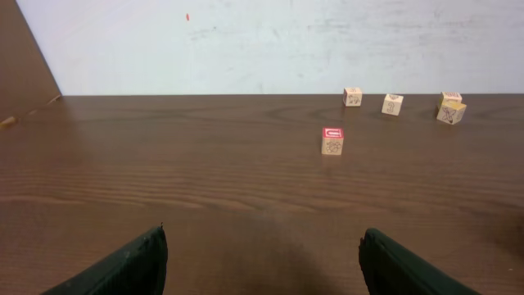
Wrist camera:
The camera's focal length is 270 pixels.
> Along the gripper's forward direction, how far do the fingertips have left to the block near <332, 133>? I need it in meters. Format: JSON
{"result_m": 0.294}
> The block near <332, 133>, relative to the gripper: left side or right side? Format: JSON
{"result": "right"}
